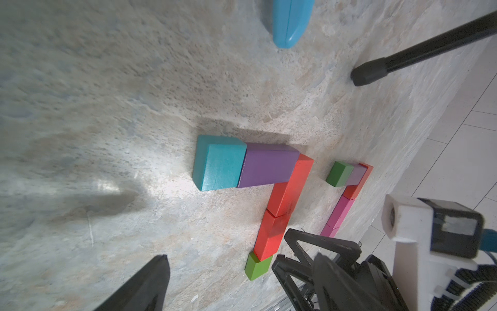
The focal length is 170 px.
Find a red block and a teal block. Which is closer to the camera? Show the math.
Red block: pixel (285, 195), depth ≈ 16.5 cm
Teal block: pixel (220, 153), depth ≈ 10.3 cm
Depths: 10.3 < 16.5
Answer: teal block
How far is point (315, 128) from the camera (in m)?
0.173
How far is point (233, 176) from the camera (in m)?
0.116
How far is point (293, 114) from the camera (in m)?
0.146
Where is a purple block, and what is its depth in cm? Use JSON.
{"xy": [270, 161], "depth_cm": 13.1}
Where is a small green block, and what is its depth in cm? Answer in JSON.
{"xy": [256, 268], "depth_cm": 19.9}
